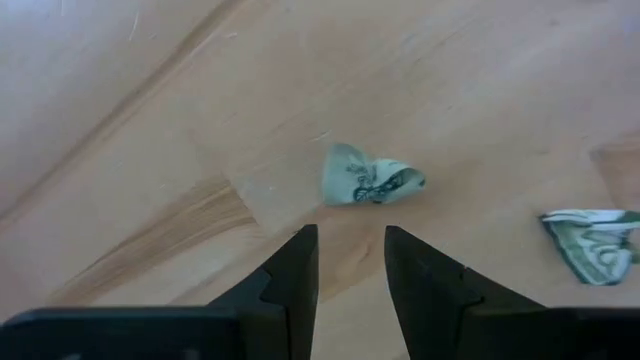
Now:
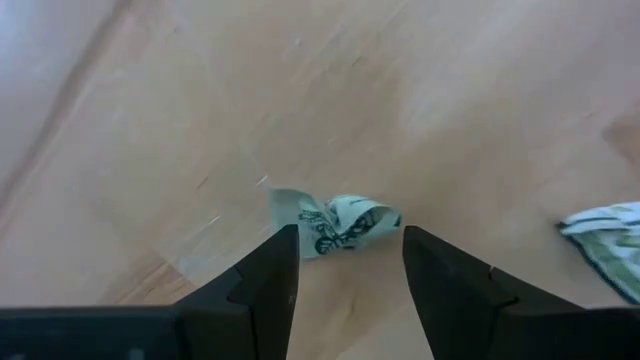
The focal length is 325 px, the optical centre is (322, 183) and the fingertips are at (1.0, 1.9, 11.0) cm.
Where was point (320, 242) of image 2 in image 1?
[358, 191]
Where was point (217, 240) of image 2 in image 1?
[277, 175]
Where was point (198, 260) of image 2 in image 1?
[257, 189]
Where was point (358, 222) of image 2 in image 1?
[391, 179]
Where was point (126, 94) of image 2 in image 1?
[236, 51]
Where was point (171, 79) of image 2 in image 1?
[274, 46]
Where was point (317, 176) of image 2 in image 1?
[369, 138]
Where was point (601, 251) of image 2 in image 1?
[569, 241]
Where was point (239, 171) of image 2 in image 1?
[309, 124]
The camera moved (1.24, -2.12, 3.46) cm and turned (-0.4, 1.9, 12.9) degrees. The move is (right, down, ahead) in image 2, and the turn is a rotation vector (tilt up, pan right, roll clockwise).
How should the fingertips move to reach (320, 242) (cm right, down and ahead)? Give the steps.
Match in image 1: (358, 191)
Lens distortion: small
Without the rotation = (358, 191) rotated by (0.4, -1.9, -12.9) degrees = (348, 182)
Shift in y = 182 - 242 = -60 px
Pixels from centre = 182 - 183 = -1 px
Depth = (focal length · move down - pixels from centre · move ahead) / shift = (325 · (-2.12) - (-1) · 3.46) / (-60) = (-689 - (-3.46)) / (-60) = -685.54 / (-60) = 11.4 cm
Right of the camera = (x - centre x) · depth / focal length = (320 - 322) · 11.4 / 325 = -0.1 cm
Down from the camera = (y - centre y) · depth / focal length = (242 - 183) · 11.4 / 325 = 2.1 cm
From the fingertips = (right, down, depth) - fingertips = (-0.1, 2.1, 11.4) - (1.0, 1.9, 11.0) = (-1.1, 0.2, 0.4) cm
Is that point where the fingertips would close? yes
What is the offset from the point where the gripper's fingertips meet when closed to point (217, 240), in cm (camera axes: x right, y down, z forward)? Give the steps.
Match in image 1: (277, 175)
Lens distortion: small
Without the rotation = (277, 175) rotated by (0.4, -1.9, -12.9) degrees = (265, 184)
Shift in y = 184 - 240 = -56 px
Pixels from centre = 184 - 183 = 1 px
Depth = (focal length · move down - pixels from centre · move ahead) / shift = (325 · (-2.12) - 1 · 3.46) / (-56) = (-689 - 3.46) / (-56) = -692.46 / (-56) = 12.4 cm
Right of the camera = (x - centre x) · depth / focal length = (217 - 322) · 12.4 / 325 = -4.0 cm
Down from the camera = (y - centre y) · depth / focal length = (240 - 183) · 12.4 / 325 = 2.2 cm
From the fingertips = (right, down, depth) - fingertips = (-4.0, 2.2, 12.4) - (1.0, 1.9, 11.0) = (-5.0, 0.3, 1.4) cm
Is that point where the fingertips would close? no
